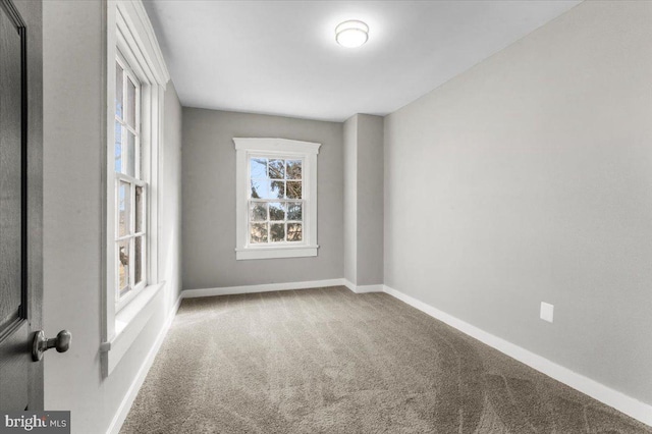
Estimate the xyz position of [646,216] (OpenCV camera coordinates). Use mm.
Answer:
(1813, -3, 1795)

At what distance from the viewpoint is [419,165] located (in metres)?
3.84

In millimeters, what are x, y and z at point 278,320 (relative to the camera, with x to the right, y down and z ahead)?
(-501, 1093, 3354)

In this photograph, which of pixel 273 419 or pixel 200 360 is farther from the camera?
pixel 200 360

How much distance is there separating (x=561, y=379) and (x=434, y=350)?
0.85 m

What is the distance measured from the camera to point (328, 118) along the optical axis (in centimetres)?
474

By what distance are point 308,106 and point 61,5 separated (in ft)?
10.4

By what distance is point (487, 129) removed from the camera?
2867mm

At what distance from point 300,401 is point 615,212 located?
2.24m

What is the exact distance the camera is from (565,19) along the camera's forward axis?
2203 mm

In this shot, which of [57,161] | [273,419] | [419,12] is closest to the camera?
[57,161]

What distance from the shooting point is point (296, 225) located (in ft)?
15.8

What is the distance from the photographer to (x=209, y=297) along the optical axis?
4215mm

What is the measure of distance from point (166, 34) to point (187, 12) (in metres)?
0.38

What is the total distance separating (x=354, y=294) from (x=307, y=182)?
69.7 inches

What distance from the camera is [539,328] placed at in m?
2.38

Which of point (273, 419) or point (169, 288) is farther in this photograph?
point (169, 288)

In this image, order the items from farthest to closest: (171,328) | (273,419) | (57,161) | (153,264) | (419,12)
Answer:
1. (171,328)
2. (153,264)
3. (419,12)
4. (273,419)
5. (57,161)

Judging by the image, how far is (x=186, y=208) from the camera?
4.20 meters

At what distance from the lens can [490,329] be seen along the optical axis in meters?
2.80

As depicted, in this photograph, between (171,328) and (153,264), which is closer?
(153,264)

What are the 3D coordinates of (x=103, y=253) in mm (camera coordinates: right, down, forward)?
(-1042, 169, 1485)

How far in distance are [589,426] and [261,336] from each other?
93.0 inches
